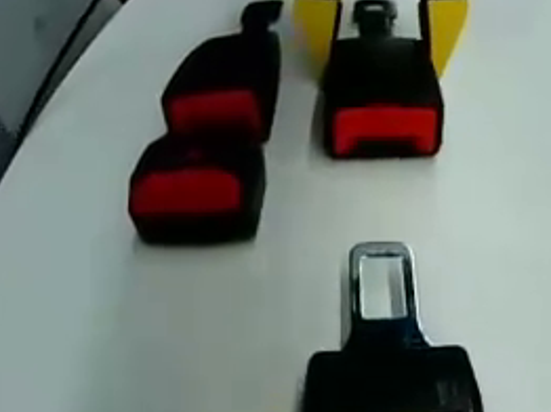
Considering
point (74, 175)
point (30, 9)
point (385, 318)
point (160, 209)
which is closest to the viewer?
point (385, 318)

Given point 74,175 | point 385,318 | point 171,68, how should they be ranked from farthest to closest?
point 171,68, point 74,175, point 385,318

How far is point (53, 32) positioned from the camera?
33.7 centimetres

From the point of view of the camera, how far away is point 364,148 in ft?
0.62

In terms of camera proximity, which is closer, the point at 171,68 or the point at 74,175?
the point at 74,175

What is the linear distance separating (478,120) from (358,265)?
0.359ft

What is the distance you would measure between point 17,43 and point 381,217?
13.13 inches

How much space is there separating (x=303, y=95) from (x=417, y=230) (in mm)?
104

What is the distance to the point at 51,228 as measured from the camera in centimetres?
21.1

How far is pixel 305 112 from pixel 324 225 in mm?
73

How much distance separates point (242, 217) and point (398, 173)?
0.07 metres

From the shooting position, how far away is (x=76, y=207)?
8.50 inches

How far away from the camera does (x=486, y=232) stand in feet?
0.54

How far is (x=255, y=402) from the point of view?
0.14m

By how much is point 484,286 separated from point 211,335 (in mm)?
103

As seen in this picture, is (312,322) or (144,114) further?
(144,114)

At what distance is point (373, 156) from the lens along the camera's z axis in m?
0.20

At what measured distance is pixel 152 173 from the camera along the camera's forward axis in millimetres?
170

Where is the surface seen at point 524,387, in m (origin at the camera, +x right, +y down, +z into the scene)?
(0.081, 0.062, 0.124)

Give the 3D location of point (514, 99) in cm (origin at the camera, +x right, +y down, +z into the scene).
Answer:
(12.7, -6.0, 21.3)

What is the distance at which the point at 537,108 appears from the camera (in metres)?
0.21

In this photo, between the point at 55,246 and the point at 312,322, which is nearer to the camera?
the point at 312,322

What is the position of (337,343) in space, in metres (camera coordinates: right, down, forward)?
(0.020, 0.048, 0.149)
